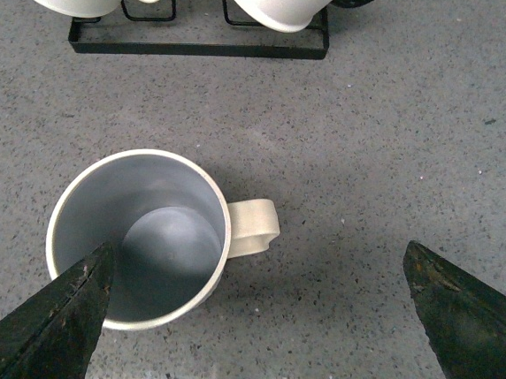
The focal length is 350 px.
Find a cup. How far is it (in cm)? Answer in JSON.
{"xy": [147, 201], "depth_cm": 23.6}
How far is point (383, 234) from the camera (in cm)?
24.8
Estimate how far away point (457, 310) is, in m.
0.079
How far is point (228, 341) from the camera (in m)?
0.223
